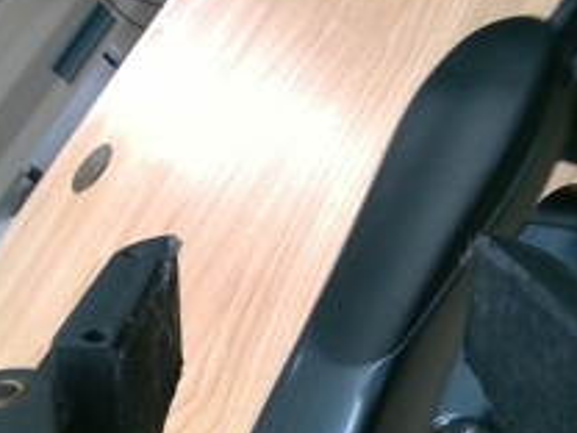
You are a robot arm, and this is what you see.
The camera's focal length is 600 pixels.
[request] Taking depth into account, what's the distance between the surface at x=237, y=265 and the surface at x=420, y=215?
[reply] About 7.9 inches apart.
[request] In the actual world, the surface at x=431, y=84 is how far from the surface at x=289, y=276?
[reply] Around 6.5 inches.
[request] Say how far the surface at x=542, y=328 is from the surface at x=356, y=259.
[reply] It comes to 2.5 inches.
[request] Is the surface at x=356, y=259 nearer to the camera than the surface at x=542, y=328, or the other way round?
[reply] Closer: the surface at x=542, y=328
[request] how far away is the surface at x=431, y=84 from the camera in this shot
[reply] 5.9 inches, roughly.
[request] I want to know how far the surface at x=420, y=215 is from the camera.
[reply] It's 5.3 inches away.
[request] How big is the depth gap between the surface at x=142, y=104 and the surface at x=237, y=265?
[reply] The surface at x=142, y=104 is 7.5 inches farther back.
